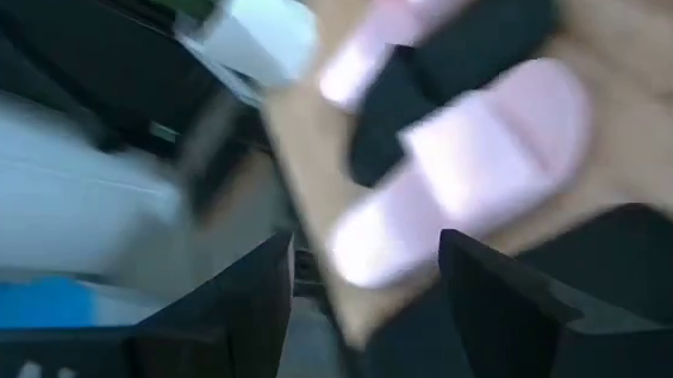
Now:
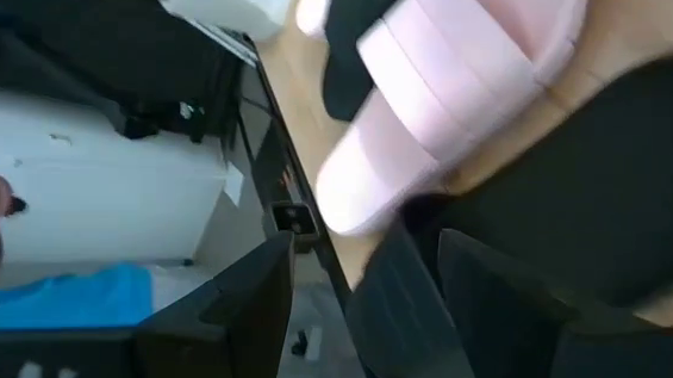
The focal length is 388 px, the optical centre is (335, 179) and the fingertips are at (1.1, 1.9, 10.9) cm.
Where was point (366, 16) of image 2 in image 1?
[407, 110]
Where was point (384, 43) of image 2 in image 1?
[429, 140]
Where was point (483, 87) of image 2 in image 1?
[507, 188]
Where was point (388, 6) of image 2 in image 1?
[432, 110]
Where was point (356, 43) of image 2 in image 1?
[397, 132]
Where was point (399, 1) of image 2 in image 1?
[443, 109]
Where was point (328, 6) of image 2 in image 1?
[364, 89]
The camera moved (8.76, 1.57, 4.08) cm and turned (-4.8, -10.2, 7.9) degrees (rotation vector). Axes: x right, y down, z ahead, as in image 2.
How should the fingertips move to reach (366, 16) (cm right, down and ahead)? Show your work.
Same point in image 1: (407, 110)
Lens distortion: small
Corrected for the turn = (407, 110) rotated by (4.8, 10.2, -7.9) degrees = (470, 57)
Parallax in x = 470 - 366 = 104 px
Pixels from centre = 470 - 335 = 135 px
Depth = (focal length * move right - pixels from centre * move ahead) / parallax = (388 * 8.76 - 135 * 4.08) / 104 = (3398.88 - 550.8) / 104 = 2848.08 / 104 = 27.4 cm
Right of the camera = (x - centre x) * depth / focal length = (366 - 335) * 27.4 / 388 = 2.2 cm
Down from the camera = (y - centre y) * depth / focal length = (16 - 179) * 27.4 / 388 = -11.5 cm
Offset = (right, down, depth) - fingertips = (2.2, -11.5, 27.4) - (1.1, 1.9, 10.9) = (1.1, -13.4, 16.5) cm
Would the fingertips close on that exact spot? no
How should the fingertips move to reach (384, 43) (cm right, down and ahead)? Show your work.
Same point in image 1: (429, 140)
Lens distortion: small
Corrected for the turn = (429, 140) rotated by (4.8, 10.2, -7.9) degrees = (499, 85)
Parallax in x = 499 - 384 = 115 px
Pixels from centre = 499 - 335 = 164 px
Depth = (focal length * move right - pixels from centre * move ahead) / parallax = (388 * 8.76 - 164 * 4.08) / 115 = (3398.88 - 669.12) / 115 = 2729.76 / 115 = 23.7 cm
Right of the camera = (x - centre x) * depth / focal length = (384 - 335) * 23.7 / 388 = 3.0 cm
Down from the camera = (y - centre y) * depth / focal length = (43 - 179) * 23.7 / 388 = -8.3 cm
Offset = (right, down, depth) - fingertips = (3.0, -8.3, 23.7) - (1.1, 1.9, 10.9) = (1.9, -10.2, 12.8) cm
Would the fingertips close on that exact spot? no
